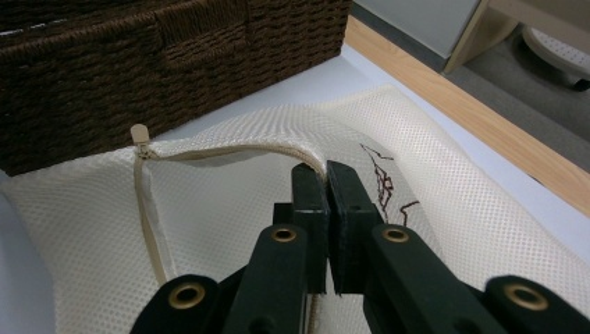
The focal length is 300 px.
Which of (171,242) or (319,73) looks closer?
(171,242)

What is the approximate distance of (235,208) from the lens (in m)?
0.26

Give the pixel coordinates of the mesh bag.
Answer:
[230,202]

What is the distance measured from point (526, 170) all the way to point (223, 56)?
1.164ft

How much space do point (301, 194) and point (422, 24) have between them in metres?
1.55

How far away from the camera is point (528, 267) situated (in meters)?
0.25

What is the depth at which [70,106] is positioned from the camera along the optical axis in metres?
0.23

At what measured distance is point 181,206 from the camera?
244 millimetres

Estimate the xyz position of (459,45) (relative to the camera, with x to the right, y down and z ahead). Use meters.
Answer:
(0.710, -0.521, 1.288)

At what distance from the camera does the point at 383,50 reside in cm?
45.3

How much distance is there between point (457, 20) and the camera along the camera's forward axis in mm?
1243

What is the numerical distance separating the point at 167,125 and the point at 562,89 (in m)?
1.76

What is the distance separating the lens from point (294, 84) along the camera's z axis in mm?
370

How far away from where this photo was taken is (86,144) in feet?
0.86

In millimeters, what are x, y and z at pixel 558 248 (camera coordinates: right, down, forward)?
(226, 70, 256)

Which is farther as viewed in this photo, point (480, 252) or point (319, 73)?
point (319, 73)

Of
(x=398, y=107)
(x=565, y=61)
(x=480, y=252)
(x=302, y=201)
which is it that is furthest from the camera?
(x=565, y=61)

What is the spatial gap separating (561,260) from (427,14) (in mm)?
1361
